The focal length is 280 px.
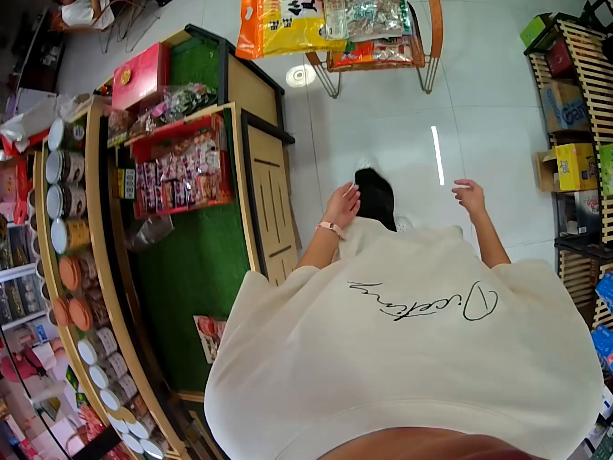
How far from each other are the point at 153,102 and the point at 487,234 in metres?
1.209

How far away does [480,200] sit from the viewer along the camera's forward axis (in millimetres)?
542

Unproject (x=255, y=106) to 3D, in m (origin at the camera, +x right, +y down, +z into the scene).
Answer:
(-0.240, -0.547, 1.147)

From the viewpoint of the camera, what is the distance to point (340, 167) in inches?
55.48

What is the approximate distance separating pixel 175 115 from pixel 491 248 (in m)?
1.094

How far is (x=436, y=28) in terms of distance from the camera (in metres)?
0.736

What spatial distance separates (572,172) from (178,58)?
1996 millimetres

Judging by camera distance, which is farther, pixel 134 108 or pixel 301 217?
pixel 301 217

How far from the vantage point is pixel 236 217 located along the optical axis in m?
0.941

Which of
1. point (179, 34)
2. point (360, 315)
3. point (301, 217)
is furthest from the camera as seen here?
point (301, 217)

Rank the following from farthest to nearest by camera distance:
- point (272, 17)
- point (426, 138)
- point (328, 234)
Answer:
1. point (426, 138)
2. point (272, 17)
3. point (328, 234)

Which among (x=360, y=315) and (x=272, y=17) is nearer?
(x=360, y=315)

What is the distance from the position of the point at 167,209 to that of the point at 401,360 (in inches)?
37.56

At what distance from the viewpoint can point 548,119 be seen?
3.170ft

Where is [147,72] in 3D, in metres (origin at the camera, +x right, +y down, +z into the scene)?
(-0.775, -0.720, 0.989)

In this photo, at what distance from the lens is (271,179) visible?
123.2 centimetres

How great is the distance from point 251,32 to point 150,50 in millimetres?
574

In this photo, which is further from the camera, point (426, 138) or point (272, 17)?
point (426, 138)

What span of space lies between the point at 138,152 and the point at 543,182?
6.389 ft

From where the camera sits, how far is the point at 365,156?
4.424 feet

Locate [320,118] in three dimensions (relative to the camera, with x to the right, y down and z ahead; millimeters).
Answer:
(63, -612, 1449)

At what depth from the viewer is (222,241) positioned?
984 mm

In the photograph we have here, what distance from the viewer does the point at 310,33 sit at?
831 millimetres
